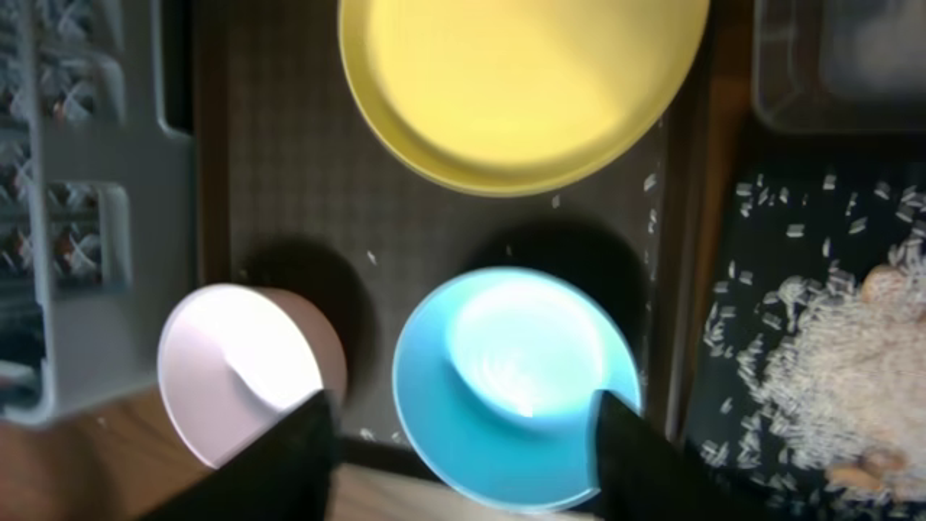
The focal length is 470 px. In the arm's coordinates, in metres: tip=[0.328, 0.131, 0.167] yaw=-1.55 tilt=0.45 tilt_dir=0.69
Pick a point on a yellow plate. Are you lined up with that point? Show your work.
Yellow plate: pixel (512, 89)
Spot straight below the gripper: (548, 301)
Gap right in the image ≈ -0.022 m
Gap up in the image ≈ 0.114 m
Image right, in the arm's axes = (cos(yaw), sin(yaw)) = (cos(-1.55), sin(-1.55)) = (0.021, -1.000)
Image up, in the arm's axes = (-sin(yaw), cos(yaw)) = (1.000, 0.021)
Move = gap right * image right + gap up * image up = -0.022 * (0.021, -1.000) + 0.114 * (1.000, 0.021) = (0.114, 0.024) m
New position = tip + move = (0.328, 0.131) + (0.114, 0.024) = (0.442, 0.155) m
Length of the move = sqrt(0.114^2 + 0.024^2) = 0.116 m
Lined up (within 0.02 m)? 0.116 >= 0.02, so no
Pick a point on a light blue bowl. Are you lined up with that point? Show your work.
Light blue bowl: pixel (494, 392)
Spot straight below the gripper: (548, 301)
Gap right in the image ≈ -0.031 m
Gap up in the image ≈ -0.057 m
Image right, in the arm's axes = (cos(yaw), sin(yaw)) = (cos(-1.55), sin(-1.55)) = (0.021, -1.000)
Image up, in the arm's axes = (-sin(yaw), cos(yaw)) = (1.000, 0.021)
Move = gap right * image right + gap up * image up = -0.031 * (0.021, -1.000) + (-0.057) * (1.000, 0.021) = (-0.058, 0.030) m
New position = tip + move = (0.328, 0.131) + (-0.058, 0.030) = (0.270, 0.161) m
Length of the move = sqrt((-0.058)^2 + 0.030^2) = 0.065 m
Lined up (within 0.02 m)? 0.065 >= 0.02, so no
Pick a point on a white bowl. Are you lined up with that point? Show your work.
White bowl: pixel (249, 352)
Spot straight below the gripper: (548, 301)
Gap right in the image ≈ -0.204 m
Gap up in the image ≈ -0.049 m
Image right, in the arm's axes = (cos(yaw), sin(yaw)) = (cos(-1.55), sin(-1.55)) = (0.021, -1.000)
Image up, in the arm's axes = (-sin(yaw), cos(yaw)) = (1.000, 0.021)
Move = gap right * image right + gap up * image up = -0.204 * (0.021, -1.000) + (-0.049) * (1.000, 0.021) = (-0.053, 0.203) m
New position = tip + move = (0.328, 0.131) + (-0.053, 0.203) = (0.275, 0.334) m
Length of the move = sqrt((-0.053)^2 + 0.203^2) = 0.210 m
Lined up (within 0.02 m)? 0.210 >= 0.02, so no
